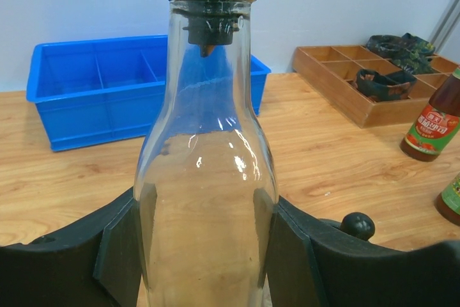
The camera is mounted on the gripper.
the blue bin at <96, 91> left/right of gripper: Left
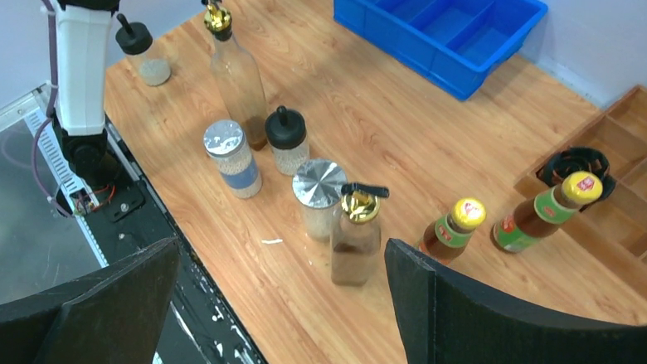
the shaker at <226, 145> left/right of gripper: Left
